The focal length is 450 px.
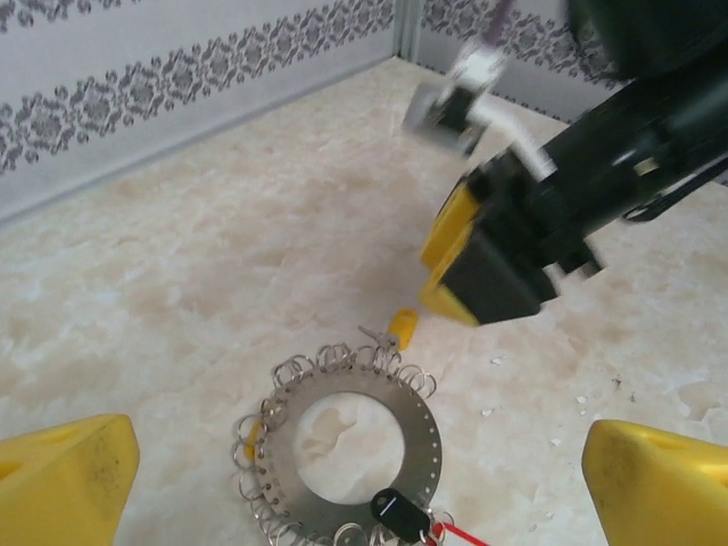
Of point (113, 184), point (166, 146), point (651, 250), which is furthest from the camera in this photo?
point (166, 146)

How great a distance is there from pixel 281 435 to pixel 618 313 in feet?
1.096

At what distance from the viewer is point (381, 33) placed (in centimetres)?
83.2

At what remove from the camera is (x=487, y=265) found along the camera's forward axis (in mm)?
232

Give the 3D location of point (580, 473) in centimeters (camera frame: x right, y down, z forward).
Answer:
(16.6, 14.5, 32.7)

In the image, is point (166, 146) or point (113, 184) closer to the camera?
point (113, 184)

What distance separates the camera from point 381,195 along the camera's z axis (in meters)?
0.547

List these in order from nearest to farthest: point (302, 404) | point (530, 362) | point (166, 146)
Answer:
point (302, 404), point (530, 362), point (166, 146)

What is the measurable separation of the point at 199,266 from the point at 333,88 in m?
0.432

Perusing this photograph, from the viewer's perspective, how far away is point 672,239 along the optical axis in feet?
1.654

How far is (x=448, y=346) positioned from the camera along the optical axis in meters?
0.402

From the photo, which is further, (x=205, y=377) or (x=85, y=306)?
(x=85, y=306)

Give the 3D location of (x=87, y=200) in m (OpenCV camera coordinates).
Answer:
(-0.322, -0.091, 0.530)

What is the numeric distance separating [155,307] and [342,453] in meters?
0.226

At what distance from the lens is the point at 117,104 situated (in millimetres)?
557

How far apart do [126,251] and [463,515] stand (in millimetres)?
407

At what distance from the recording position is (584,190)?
228 mm

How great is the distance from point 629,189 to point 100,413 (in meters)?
0.394

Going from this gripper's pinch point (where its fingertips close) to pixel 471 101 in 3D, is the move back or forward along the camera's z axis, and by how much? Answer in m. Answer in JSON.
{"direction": "forward", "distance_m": 0.123}

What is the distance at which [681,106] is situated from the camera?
0.669 ft

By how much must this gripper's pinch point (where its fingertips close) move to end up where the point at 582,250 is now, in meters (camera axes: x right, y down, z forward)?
(0.114, -0.047, 0.132)

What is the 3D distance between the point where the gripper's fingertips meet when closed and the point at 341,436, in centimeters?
26.5

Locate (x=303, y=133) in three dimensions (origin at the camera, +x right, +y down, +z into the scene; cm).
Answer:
(-7.6, -20.5, 64.0)

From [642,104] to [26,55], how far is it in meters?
0.569

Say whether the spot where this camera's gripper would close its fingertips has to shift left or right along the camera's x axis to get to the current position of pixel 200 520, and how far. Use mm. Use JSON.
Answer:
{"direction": "left", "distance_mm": 107}

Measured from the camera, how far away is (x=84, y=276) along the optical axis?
448mm

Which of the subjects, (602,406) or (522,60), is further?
(522,60)
